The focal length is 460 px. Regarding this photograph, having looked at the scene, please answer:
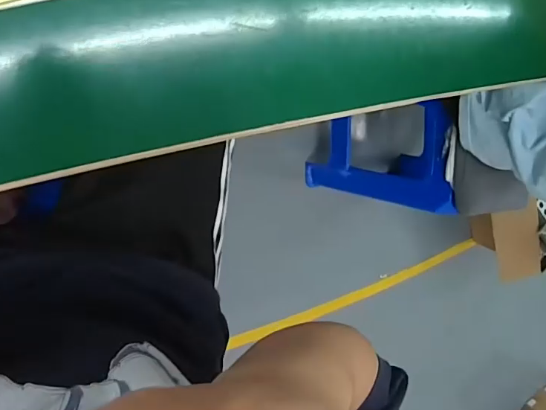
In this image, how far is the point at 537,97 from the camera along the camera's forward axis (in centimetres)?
59.6

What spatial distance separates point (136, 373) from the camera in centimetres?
28.8

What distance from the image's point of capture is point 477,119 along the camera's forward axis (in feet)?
2.33

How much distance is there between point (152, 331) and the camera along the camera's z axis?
385mm

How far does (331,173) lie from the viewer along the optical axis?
1.16 meters

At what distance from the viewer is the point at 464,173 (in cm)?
82.9

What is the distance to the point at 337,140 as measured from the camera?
43.62 inches

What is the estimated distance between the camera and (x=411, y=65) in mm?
377
